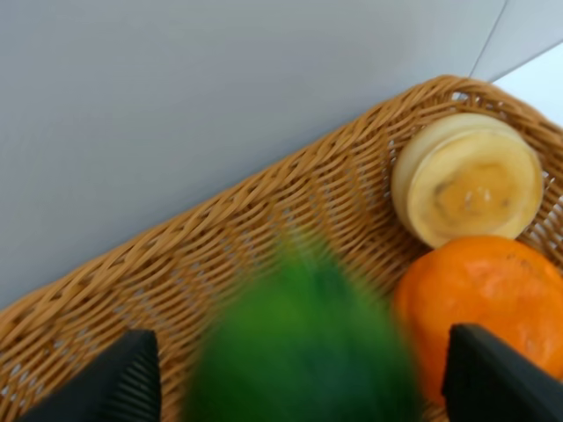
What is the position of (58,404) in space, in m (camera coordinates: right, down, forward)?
(-0.037, 0.031, 0.088)

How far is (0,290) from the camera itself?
0.22 metres

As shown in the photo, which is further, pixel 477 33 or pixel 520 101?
pixel 477 33

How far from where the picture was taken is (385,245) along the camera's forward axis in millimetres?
288

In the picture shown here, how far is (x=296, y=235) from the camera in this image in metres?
0.27

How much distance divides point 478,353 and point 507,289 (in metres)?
0.12

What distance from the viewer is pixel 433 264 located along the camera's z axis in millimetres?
226

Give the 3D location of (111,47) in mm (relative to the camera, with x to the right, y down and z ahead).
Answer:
(-55, -52, 169)

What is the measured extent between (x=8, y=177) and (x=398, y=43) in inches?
7.32

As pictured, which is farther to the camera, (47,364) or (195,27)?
(47,364)

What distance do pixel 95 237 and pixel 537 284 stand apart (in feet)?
0.59

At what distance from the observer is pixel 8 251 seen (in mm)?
204

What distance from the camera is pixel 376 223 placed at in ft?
0.95

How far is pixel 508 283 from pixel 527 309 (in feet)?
0.04

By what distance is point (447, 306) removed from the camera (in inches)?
8.29

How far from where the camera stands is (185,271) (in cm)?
23.3

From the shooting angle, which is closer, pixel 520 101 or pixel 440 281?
pixel 440 281

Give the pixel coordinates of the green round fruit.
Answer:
[303, 351]
